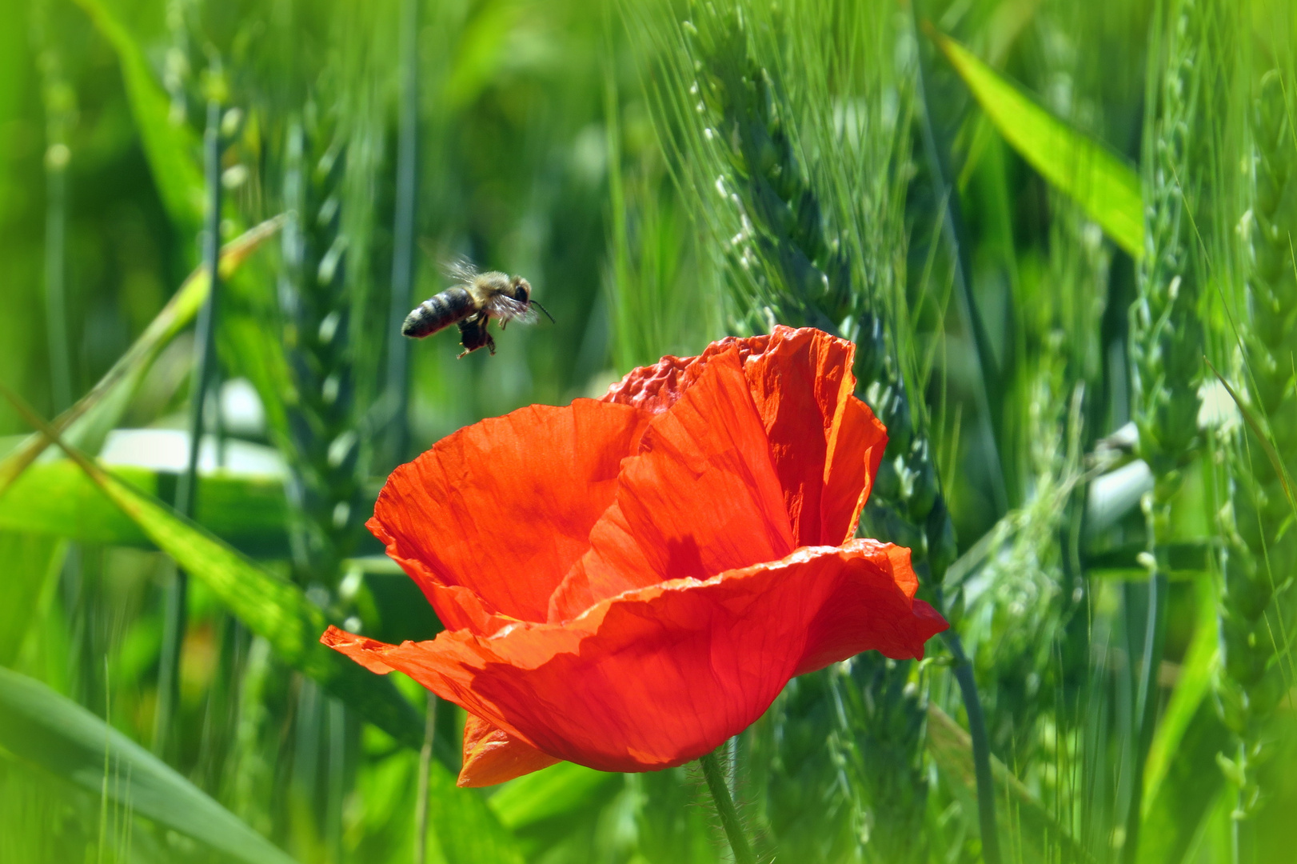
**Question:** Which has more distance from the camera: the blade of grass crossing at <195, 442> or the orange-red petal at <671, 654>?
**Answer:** The blade of grass crossing.

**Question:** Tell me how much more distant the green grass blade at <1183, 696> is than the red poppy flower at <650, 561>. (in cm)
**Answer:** 9.4 centimeters.

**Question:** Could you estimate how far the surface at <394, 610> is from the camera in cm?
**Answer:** 29.2 centimeters.

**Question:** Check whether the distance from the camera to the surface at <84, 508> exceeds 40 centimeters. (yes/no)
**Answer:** No.

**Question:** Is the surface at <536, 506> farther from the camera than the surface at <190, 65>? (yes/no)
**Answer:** No.

